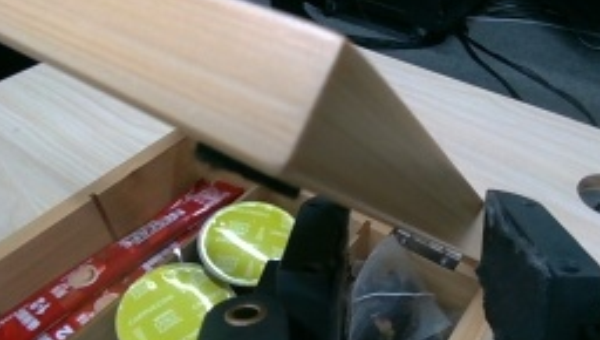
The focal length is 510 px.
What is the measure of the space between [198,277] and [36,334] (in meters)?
0.080

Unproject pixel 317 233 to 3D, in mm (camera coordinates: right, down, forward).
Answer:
(3, 11, 86)

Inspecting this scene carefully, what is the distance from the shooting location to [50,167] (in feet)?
1.463

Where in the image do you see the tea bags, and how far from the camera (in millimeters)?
(380, 327), 233 millimeters

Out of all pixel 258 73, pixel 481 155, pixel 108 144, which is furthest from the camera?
pixel 108 144

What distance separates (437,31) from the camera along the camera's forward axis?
5.773 feet

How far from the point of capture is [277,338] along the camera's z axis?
6.3cm

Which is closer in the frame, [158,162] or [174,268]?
[174,268]

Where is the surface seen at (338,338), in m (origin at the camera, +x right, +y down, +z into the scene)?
(0.006, 0.026, 0.078)

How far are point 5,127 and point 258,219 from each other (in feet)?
1.070

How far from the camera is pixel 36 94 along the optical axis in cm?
53.3

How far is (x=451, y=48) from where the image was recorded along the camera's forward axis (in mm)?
1789

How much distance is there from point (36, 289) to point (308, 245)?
261 millimetres

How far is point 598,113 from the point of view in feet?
4.764

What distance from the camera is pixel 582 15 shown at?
5.372ft

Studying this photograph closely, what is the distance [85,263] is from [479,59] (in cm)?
166.4

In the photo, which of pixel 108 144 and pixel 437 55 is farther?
pixel 437 55

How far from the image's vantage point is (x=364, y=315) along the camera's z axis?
0.233 m
